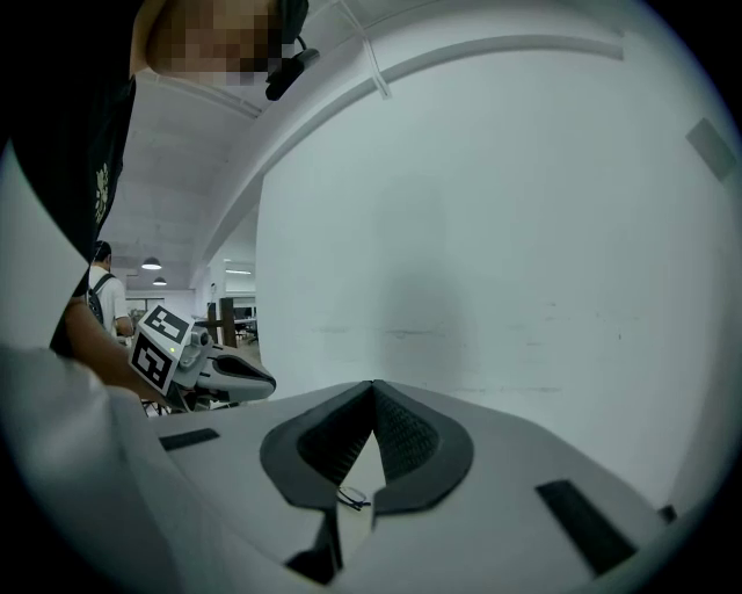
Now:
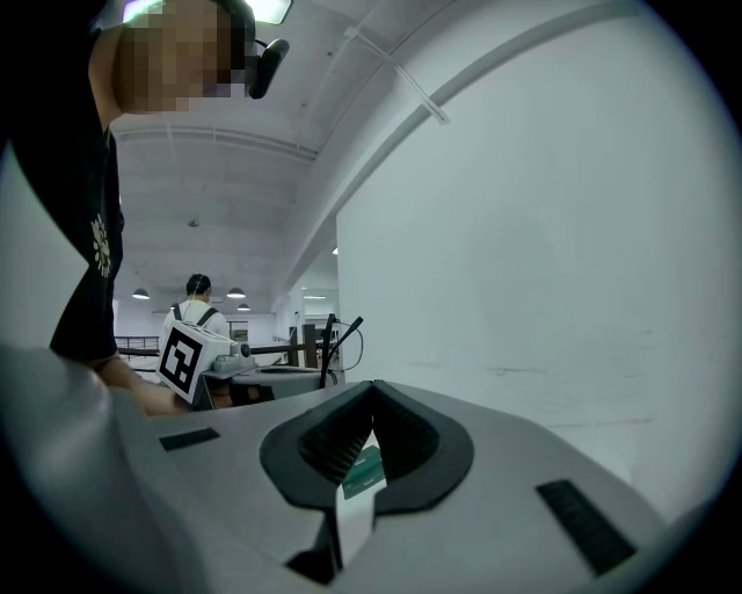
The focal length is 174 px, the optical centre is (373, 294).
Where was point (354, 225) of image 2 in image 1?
[279, 187]
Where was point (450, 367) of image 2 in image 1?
[356, 331]
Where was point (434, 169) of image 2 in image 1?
[365, 138]
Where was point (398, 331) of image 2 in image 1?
[309, 297]
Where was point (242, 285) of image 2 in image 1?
[160, 255]
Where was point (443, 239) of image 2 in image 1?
[359, 204]
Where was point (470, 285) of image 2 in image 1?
[378, 249]
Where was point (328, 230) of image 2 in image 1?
[255, 193]
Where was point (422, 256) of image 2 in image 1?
[338, 220]
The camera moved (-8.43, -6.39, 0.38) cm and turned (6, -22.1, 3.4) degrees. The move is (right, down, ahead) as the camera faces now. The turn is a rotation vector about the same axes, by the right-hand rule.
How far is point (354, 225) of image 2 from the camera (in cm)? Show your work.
In image 1: (279, 187)
Lens distortion: too large to triangulate
Estimated depth ≈ 108.5 cm
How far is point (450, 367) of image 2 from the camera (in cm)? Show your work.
In image 1: (356, 331)
Lens distortion: too large to triangulate
Estimated depth ≈ 52.3 cm
